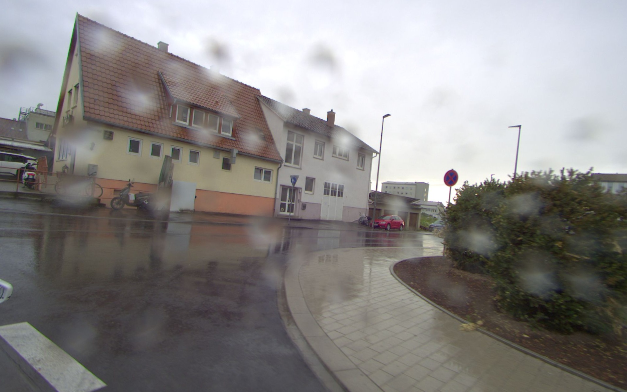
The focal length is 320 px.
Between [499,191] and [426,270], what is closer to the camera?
[499,191]

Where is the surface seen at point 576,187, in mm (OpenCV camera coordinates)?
(3807, -250, 4697)

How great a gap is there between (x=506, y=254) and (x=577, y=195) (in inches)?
47.6

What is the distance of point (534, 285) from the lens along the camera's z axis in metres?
4.52

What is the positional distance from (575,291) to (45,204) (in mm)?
16782

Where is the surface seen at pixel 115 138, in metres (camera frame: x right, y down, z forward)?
(-9.81, -3.14, 15.82)

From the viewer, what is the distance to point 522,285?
463cm

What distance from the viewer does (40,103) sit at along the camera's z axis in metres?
73.7

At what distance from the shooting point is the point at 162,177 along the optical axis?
16.6 meters

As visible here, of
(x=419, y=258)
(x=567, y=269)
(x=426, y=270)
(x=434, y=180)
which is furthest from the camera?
(x=434, y=180)

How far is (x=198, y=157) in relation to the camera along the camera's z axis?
19.2 meters

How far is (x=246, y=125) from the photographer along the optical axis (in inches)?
900

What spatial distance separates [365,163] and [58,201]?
2404cm

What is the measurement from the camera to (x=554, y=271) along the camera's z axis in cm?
434

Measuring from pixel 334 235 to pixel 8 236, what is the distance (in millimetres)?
23291

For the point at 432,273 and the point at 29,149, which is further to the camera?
the point at 29,149

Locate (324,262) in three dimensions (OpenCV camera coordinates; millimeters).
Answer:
(243, 1477, 8592)

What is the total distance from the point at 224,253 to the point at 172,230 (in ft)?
14.1

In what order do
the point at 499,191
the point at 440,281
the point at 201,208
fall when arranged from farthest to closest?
the point at 201,208 > the point at 499,191 > the point at 440,281

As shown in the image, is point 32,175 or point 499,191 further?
point 32,175

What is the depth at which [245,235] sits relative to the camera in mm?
21698

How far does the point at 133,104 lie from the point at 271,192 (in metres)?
9.81

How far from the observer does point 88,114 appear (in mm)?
14715
